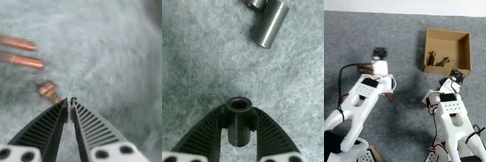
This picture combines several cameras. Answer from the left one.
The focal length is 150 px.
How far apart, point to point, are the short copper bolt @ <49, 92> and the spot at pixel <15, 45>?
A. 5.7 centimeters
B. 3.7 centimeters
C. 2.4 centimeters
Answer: A
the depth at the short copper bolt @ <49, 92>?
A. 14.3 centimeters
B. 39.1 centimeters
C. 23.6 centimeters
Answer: A
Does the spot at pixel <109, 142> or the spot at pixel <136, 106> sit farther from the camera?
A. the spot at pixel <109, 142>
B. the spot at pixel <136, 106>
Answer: B
